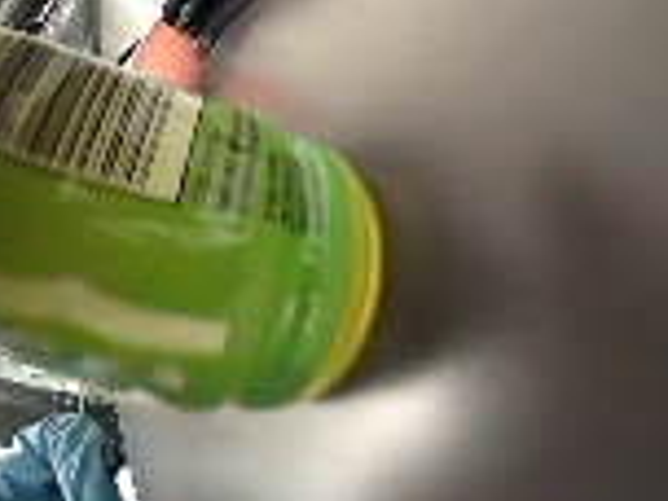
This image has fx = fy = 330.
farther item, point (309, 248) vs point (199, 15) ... point (199, 15)
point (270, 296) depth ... 0.08 m
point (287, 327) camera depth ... 0.08 m
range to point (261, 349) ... 0.08 m
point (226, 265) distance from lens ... 0.07 m
